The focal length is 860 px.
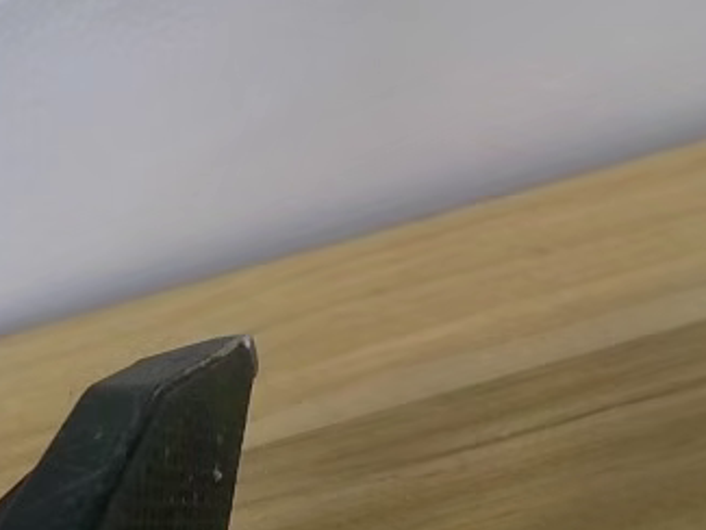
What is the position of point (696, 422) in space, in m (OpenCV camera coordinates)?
(0.060, 0.028, 0.143)

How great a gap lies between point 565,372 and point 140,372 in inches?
3.73

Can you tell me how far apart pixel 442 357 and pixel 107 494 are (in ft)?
0.35

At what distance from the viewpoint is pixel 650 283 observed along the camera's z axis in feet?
0.55

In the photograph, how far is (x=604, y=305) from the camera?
0.551ft

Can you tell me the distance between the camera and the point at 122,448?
0.235 ft

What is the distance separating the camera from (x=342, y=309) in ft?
0.61

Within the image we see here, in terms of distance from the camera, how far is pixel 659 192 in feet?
0.62

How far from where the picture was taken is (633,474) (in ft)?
0.46

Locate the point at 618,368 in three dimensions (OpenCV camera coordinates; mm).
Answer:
(50, 19, 156)

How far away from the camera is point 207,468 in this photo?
0.09m

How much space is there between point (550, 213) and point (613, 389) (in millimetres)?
52

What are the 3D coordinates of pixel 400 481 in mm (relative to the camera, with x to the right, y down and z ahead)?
(9, 39, 153)

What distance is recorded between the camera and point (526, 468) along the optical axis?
147 millimetres

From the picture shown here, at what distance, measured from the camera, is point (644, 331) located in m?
0.16
